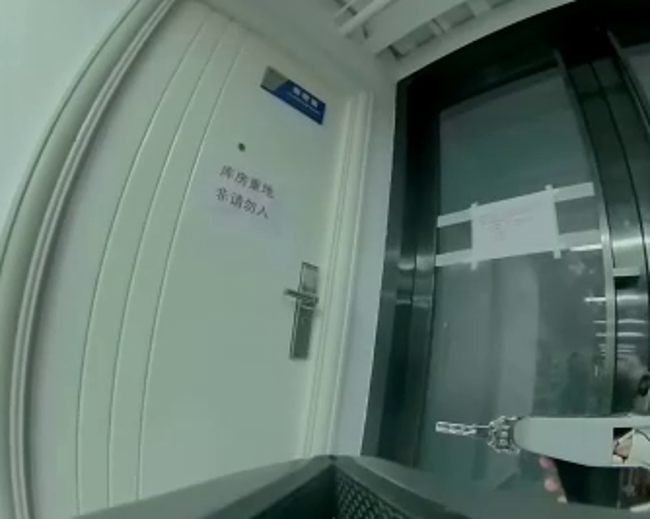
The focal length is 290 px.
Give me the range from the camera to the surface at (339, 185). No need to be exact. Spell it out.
One hundred nineteen centimetres
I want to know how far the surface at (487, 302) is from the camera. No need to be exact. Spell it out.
One hundred centimetres
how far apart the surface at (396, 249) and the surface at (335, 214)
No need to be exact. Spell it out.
Thirty-two centimetres
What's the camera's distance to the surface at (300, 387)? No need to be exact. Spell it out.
Ninety-five centimetres
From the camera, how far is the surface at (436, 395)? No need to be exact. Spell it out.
One hundred two centimetres
